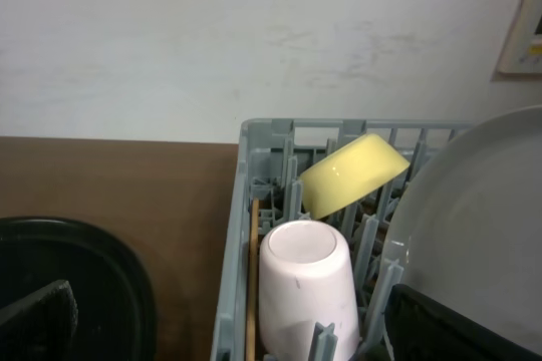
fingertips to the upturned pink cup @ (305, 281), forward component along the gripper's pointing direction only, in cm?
8

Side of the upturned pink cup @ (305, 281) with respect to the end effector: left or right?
right

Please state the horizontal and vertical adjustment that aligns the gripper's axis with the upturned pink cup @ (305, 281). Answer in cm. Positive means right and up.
5, -7

